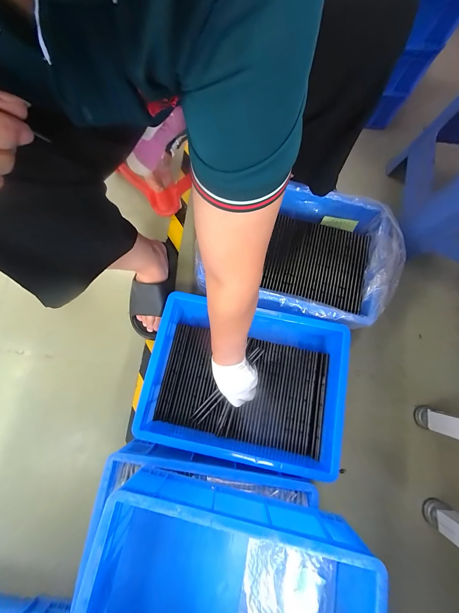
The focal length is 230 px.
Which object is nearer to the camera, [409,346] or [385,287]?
[385,287]

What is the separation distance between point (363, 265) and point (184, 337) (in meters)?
0.483

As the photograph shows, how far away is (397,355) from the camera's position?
59.8 centimetres

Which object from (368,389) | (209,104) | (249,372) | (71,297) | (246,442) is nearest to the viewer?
(209,104)

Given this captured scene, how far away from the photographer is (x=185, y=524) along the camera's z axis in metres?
0.432

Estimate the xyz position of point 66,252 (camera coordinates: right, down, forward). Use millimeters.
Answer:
(-212, -70, 305)

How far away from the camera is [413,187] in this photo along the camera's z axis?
606 mm

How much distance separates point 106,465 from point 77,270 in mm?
373

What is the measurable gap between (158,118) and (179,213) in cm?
46.0

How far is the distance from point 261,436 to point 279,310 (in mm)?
283

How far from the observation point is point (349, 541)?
0.373 metres

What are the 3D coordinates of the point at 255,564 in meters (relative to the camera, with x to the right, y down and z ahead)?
(0.046, 0.451, 0.409)

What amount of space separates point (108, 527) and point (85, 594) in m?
0.081

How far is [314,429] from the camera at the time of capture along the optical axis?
515 millimetres

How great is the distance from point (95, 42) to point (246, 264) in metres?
0.197

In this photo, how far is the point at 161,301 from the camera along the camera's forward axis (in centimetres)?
54.7

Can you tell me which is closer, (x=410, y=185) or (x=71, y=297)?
(x=71, y=297)

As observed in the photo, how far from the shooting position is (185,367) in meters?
0.567

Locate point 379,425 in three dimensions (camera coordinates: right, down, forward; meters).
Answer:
(0.373, 0.295, 0.579)

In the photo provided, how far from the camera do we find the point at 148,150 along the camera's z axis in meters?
0.484

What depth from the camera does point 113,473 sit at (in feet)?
1.498

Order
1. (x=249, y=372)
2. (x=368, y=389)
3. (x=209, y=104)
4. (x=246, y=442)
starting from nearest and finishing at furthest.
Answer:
(x=209, y=104), (x=249, y=372), (x=246, y=442), (x=368, y=389)

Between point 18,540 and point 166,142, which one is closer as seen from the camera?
point 166,142
